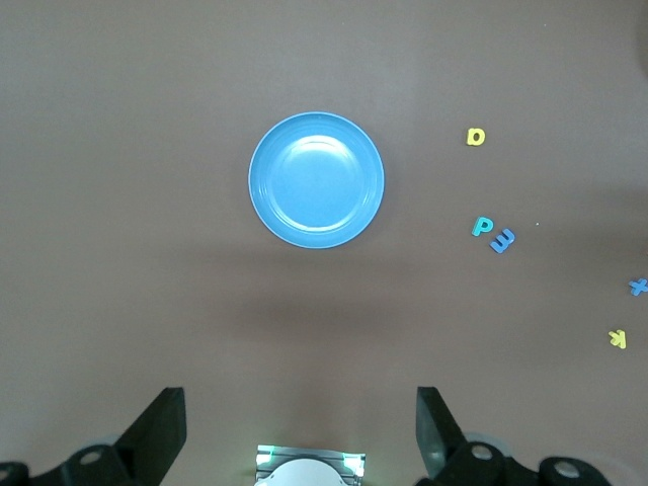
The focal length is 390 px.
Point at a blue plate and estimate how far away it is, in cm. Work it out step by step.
Pixel: (316, 181)
Edges: (248, 180), (384, 180)
Span in pixels = 384 − 248 = 136 px
True span ≈ 19.7 cm
Distance = focal length × true span / span in pixels = 390 × 19.7 / 136 = 56.5 cm
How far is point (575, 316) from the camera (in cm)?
64.2
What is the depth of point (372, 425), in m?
0.681
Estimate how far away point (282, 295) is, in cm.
63.0
